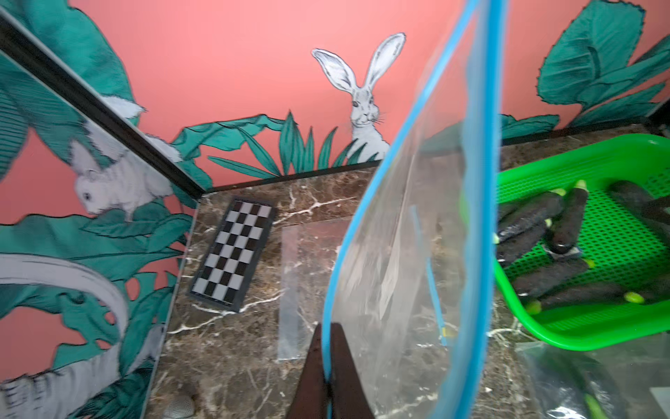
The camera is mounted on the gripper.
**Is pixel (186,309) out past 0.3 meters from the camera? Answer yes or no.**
Yes

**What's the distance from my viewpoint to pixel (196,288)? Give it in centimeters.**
Around 53.0 centimeters.

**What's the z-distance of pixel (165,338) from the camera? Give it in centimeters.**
About 52.9 centimeters from the camera.

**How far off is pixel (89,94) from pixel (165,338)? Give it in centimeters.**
Looks like 50.7 centimeters.

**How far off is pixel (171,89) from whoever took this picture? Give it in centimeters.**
48.1 centimeters, roughly.

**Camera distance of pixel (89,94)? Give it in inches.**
Depth: 18.4 inches.

